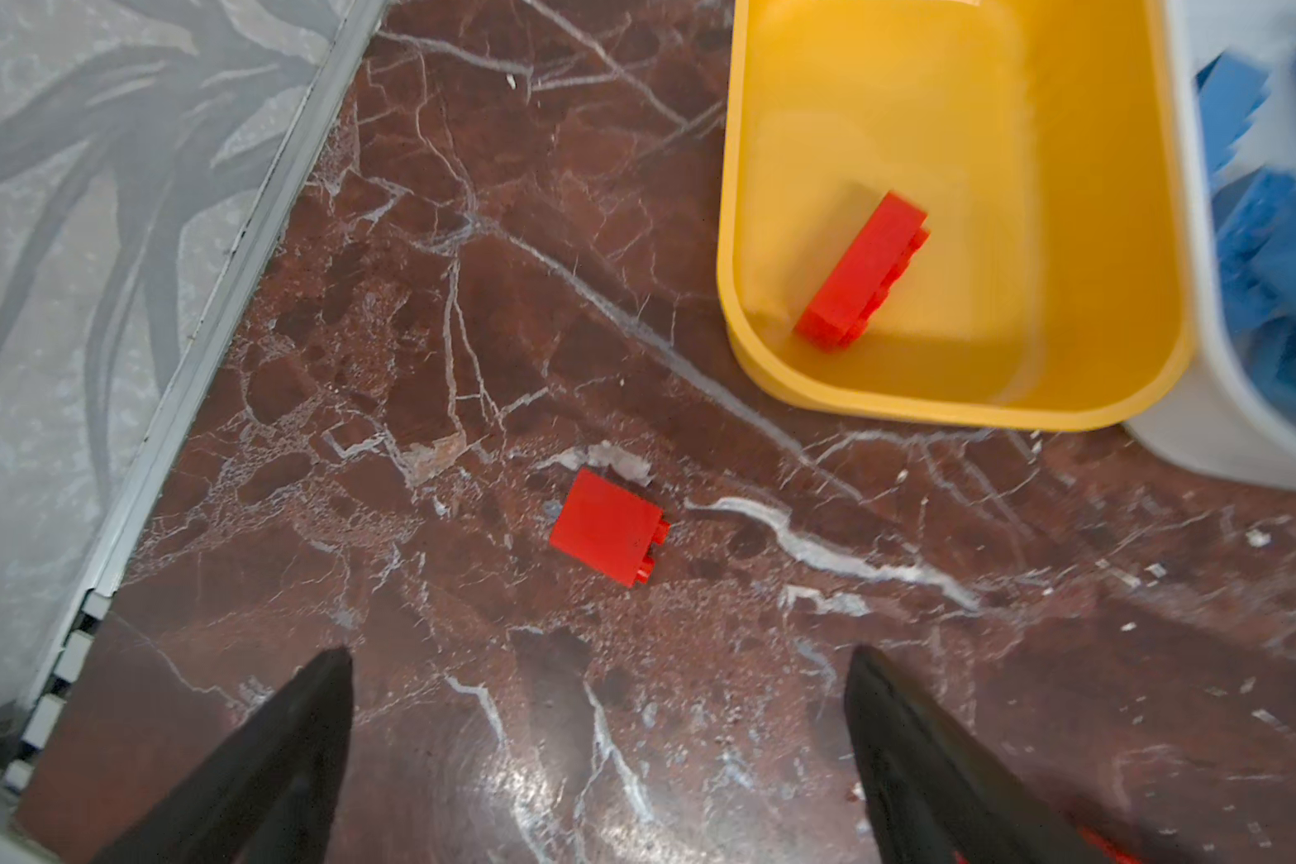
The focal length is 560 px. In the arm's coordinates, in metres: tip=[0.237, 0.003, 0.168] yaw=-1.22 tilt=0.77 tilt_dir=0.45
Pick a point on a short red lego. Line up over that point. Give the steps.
Short red lego: at (608, 531)
Going straight down, the gripper lands at: (627, 600)
Error right in the picture ≈ -0.006 m
Error up in the picture ≈ 0.028 m
Picture right, in the arm's axes = (cos(yaw), sin(yaw)) = (cos(-1.22), sin(-1.22)) = (0.344, -0.939)
Picture up, in the arm's axes = (-sin(yaw), cos(yaw)) = (0.939, 0.344)
Move = error right × picture right + error up × picture up = -0.006 × (0.344, -0.939) + 0.028 × (0.939, 0.344) = (0.024, 0.015) m
New position = tip + move = (0.237, 0.003) + (0.024, 0.015) = (0.261, 0.018) m
Distance to move = √(0.024² + 0.015²) = 0.028 m
Lined up before the move (within 0.02 m)? 0.028 ≥ 0.02, so no
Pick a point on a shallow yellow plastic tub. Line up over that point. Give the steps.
Shallow yellow plastic tub: at (950, 66)
Going straight down, the gripper lands at: (627, 600)
Error right in the picture ≈ 0.174 m
Error up in the picture ≈ 0.244 m
Picture right, in the arm's axes = (cos(yaw), sin(yaw)) = (cos(-1.22), sin(-1.22)) = (0.344, -0.939)
Picture up, in the arm's axes = (-sin(yaw), cos(yaw)) = (0.939, 0.344)
Move = error right × picture right + error up × picture up = 0.174 × (0.344, -0.939) + 0.244 × (0.939, 0.344) = (0.289, -0.079) m
New position = tip + move = (0.237, 0.003) + (0.289, -0.079) = (0.526, -0.076) m
Distance to move = √(0.289² + (-0.079)²) = 0.300 m
Lined up before the move (within 0.02 m)? 0.300 ≥ 0.02, so no
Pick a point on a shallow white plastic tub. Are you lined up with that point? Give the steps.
Shallow white plastic tub: at (1253, 4)
Going straight down, the gripper lands at: (627, 600)
Error right in the picture ≈ 0.313 m
Error up in the picture ≈ 0.257 m
Picture right, in the arm's axes = (cos(yaw), sin(yaw)) = (cos(-1.22), sin(-1.22)) = (0.344, -0.939)
Picture up, in the arm's axes = (-sin(yaw), cos(yaw)) = (0.939, 0.344)
Move = error right × picture right + error up × picture up = 0.313 × (0.344, -0.939) + 0.257 × (0.939, 0.344) = (0.349, -0.205) m
New position = tip + move = (0.237, 0.003) + (0.349, -0.205) = (0.586, -0.202) m
Distance to move = √(0.349² + (-0.205)²) = 0.405 m
Lined up (within 0.02 m)? 0.405 ≥ 0.02, so no
